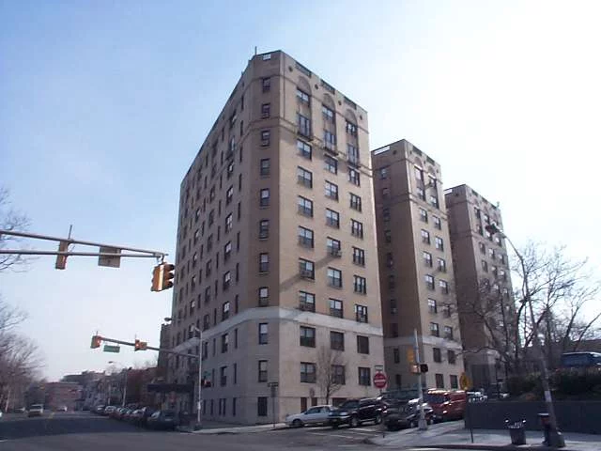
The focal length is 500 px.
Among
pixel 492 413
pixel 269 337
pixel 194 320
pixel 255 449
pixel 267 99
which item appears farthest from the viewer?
pixel 194 320

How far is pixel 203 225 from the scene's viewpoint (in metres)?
65.9

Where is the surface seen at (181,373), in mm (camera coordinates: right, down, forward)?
(-15725, 19579, 66188)

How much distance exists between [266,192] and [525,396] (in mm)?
29315

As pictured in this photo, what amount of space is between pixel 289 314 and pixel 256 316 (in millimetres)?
2929

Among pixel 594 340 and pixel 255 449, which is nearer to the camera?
pixel 255 449

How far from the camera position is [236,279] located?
4922 centimetres

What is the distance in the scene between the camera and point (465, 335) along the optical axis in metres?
76.1

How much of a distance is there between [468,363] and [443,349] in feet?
41.1

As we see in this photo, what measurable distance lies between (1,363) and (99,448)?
6415 centimetres

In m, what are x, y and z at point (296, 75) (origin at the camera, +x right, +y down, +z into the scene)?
(-0.47, -16.52, 55.16)

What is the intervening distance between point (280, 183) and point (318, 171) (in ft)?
22.0

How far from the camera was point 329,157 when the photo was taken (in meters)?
55.8

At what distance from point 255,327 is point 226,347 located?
6.89m

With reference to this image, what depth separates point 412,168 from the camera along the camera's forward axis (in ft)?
239

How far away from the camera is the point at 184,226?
255 ft

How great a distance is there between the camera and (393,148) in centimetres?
7356

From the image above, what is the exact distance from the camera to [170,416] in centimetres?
3884

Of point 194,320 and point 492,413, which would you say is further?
point 194,320

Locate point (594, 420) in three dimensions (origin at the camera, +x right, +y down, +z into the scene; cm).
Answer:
(1258, 832, 2136)

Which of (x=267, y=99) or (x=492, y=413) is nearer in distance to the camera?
(x=492, y=413)

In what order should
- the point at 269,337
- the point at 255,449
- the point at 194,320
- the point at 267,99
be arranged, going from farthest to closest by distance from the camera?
the point at 194,320 > the point at 267,99 > the point at 269,337 > the point at 255,449

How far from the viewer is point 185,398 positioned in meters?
62.3
